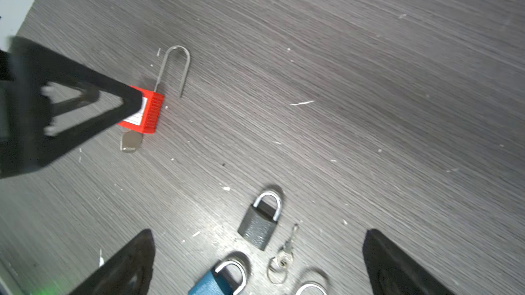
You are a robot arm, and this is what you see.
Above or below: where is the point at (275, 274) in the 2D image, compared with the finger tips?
below
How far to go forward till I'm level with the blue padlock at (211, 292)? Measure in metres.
0.053
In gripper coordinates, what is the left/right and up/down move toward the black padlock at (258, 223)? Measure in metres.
0.001 left / 0.092 down
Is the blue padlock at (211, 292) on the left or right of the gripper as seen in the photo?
left
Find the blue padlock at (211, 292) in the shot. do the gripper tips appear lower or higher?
higher
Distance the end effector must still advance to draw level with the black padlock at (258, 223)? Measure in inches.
3.2
